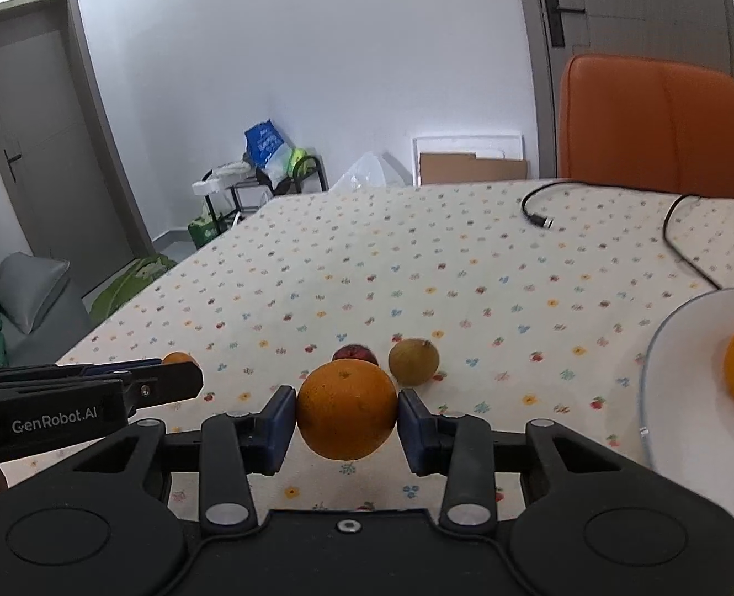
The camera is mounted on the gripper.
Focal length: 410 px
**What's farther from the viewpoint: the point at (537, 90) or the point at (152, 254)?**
point at (152, 254)

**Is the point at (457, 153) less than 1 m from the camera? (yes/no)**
no

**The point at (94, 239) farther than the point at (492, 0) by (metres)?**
1.06

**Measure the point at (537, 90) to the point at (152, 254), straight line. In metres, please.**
2.49

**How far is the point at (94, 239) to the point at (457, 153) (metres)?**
2.27

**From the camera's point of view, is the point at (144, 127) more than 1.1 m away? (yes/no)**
yes

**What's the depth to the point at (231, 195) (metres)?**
2.19

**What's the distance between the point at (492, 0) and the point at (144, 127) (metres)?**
2.15

